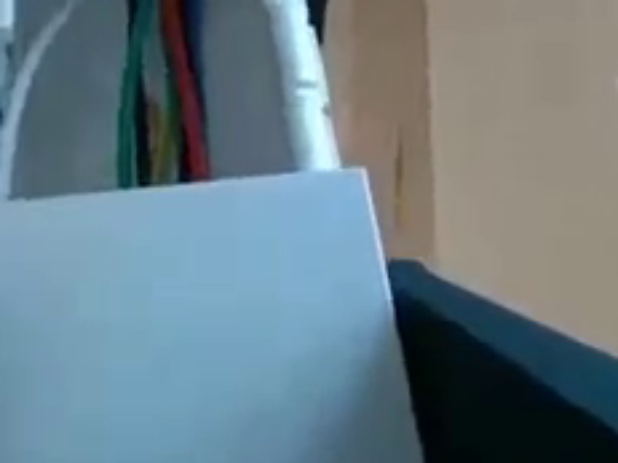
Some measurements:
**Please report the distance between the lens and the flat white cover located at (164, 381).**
about 86 mm

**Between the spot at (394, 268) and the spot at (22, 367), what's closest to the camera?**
the spot at (22, 367)

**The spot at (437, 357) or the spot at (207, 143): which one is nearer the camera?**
the spot at (437, 357)

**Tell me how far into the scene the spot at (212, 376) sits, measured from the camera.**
about 87 mm

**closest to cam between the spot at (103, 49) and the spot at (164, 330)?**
the spot at (164, 330)

